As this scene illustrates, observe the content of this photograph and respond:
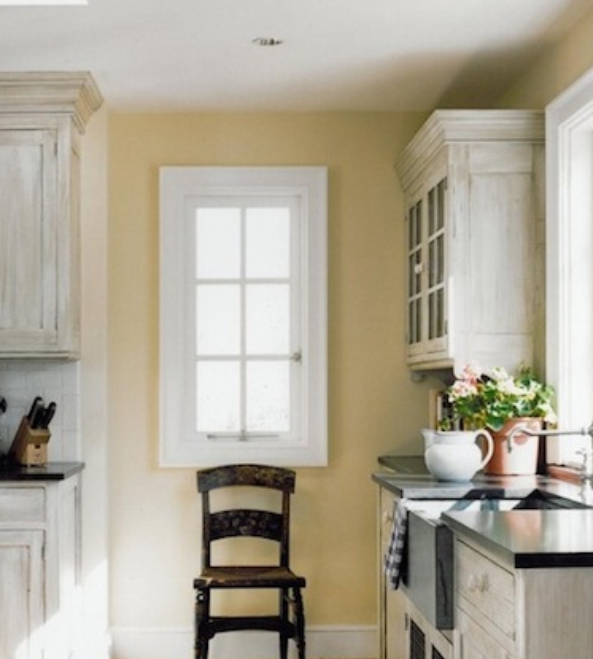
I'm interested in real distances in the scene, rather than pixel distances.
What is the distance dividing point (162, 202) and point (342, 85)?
101 cm

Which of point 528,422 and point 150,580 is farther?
point 150,580

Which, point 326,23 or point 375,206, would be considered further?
point 375,206

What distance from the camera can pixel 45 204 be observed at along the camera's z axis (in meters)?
4.59

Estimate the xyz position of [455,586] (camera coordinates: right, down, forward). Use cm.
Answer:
(42, 67, 284)

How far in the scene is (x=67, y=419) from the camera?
492cm

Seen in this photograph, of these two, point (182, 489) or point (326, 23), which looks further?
point (182, 489)

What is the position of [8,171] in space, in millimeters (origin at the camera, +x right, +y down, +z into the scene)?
(-1201, -659, 4606)

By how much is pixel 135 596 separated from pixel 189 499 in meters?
0.51

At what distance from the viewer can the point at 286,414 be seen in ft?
16.8

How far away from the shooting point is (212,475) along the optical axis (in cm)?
489

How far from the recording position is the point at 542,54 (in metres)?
4.29

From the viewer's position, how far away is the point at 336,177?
5.18 m

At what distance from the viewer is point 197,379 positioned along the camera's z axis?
16.7 feet

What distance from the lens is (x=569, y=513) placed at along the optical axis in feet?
9.44

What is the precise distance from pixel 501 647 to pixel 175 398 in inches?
113

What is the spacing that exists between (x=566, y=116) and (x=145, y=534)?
8.68ft

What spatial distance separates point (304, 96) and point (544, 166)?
125 centimetres

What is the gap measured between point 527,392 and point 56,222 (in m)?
2.06

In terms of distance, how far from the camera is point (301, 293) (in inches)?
202

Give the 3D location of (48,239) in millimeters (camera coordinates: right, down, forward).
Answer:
(-1032, -373, 4583)
